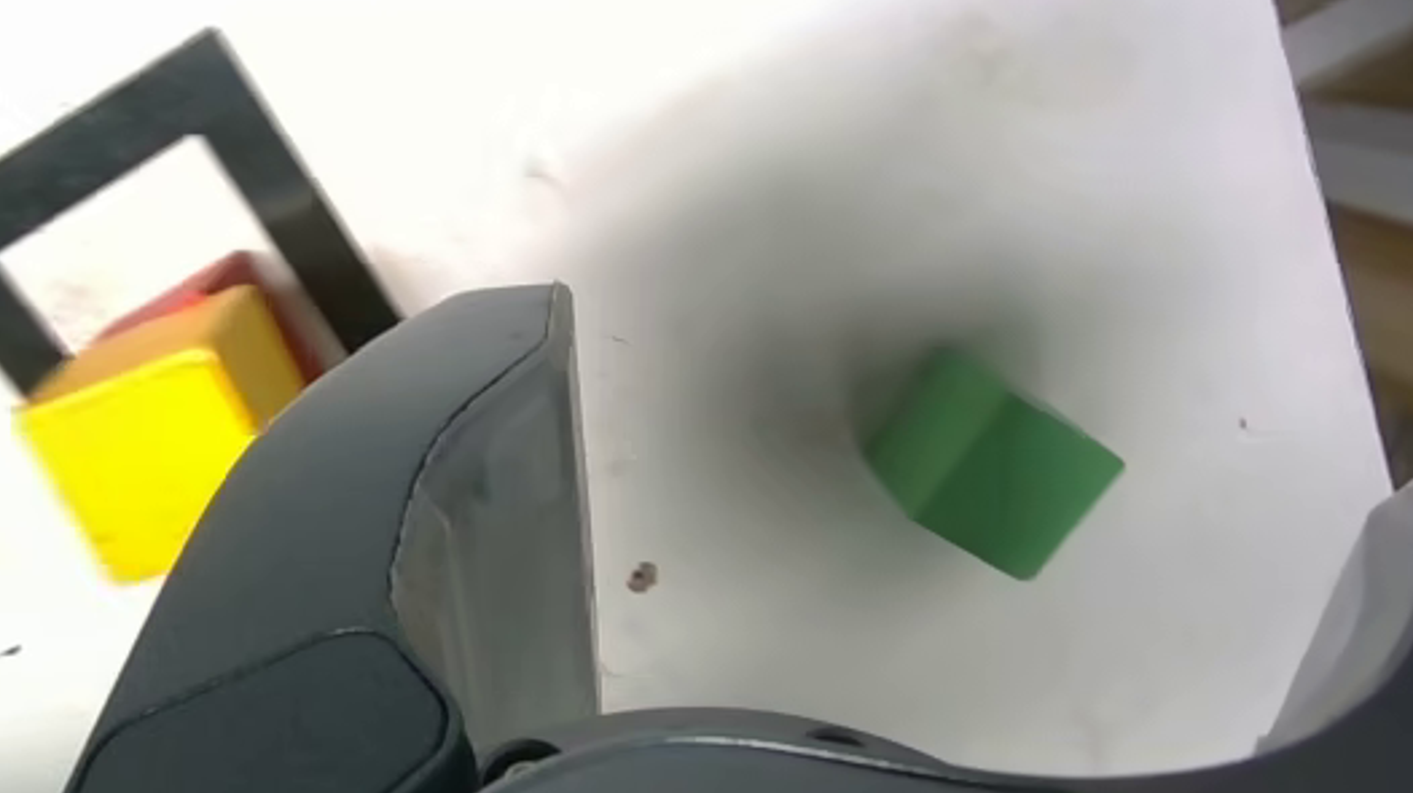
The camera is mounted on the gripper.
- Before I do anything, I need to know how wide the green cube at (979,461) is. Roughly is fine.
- Approximately 5 centimeters
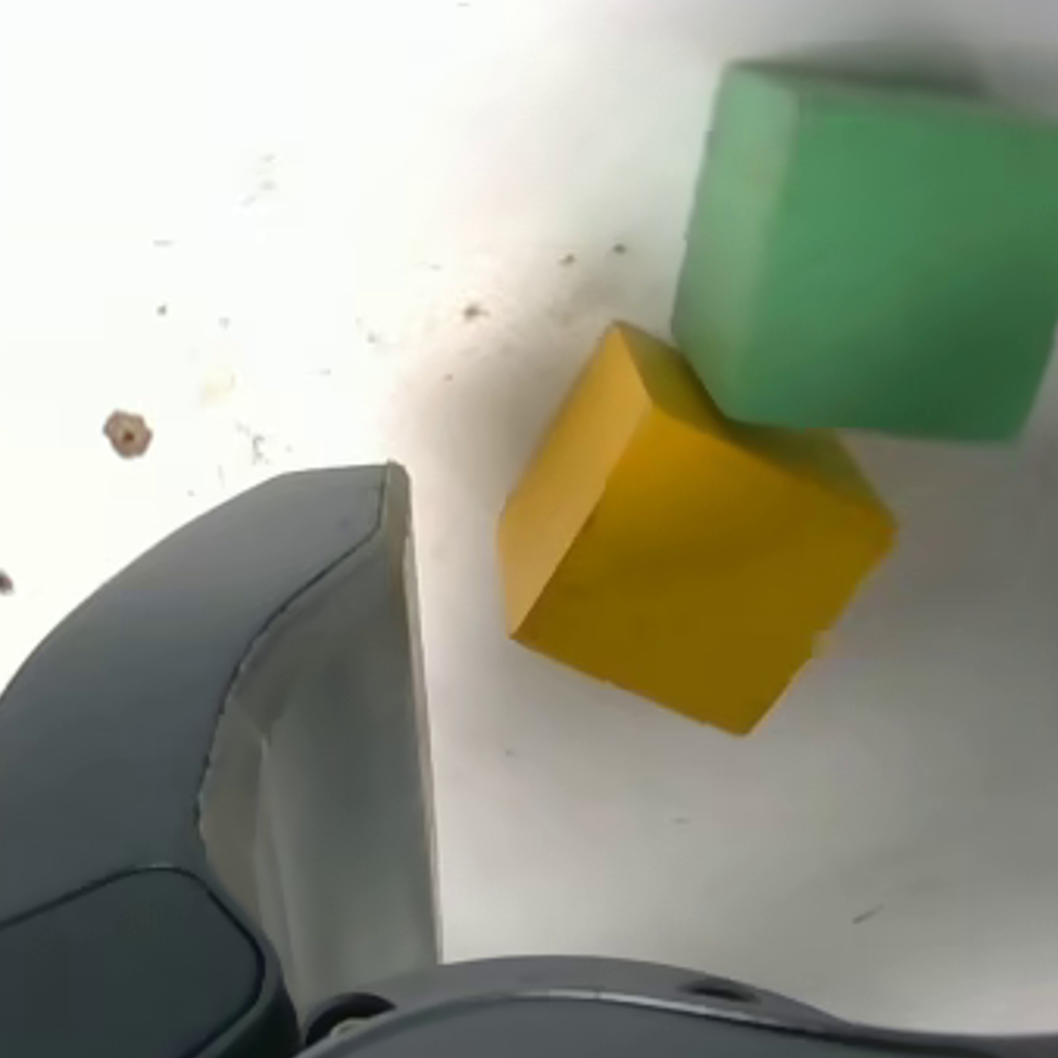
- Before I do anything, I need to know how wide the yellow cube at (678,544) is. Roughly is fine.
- Approximately 5 centimeters
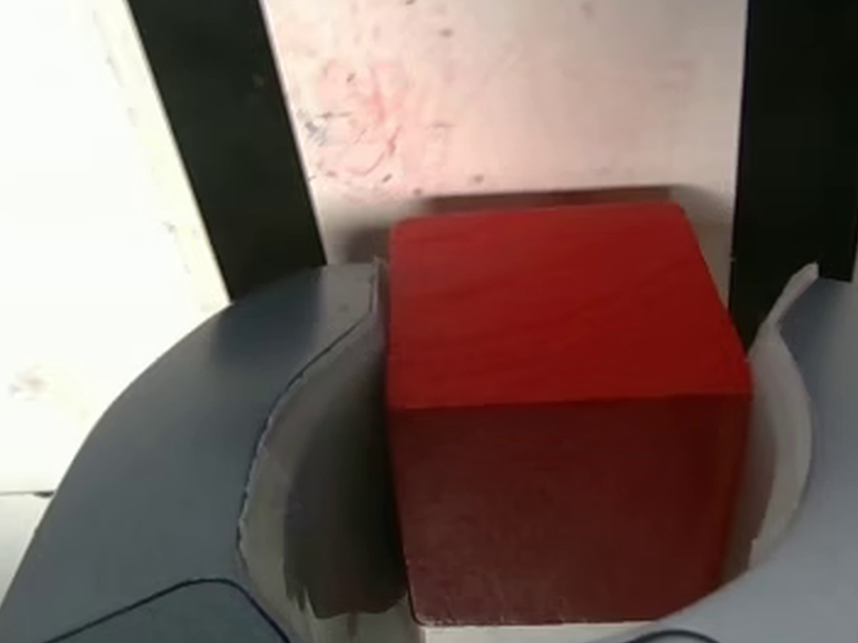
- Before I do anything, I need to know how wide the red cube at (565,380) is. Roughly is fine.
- Approximately 4 centimeters
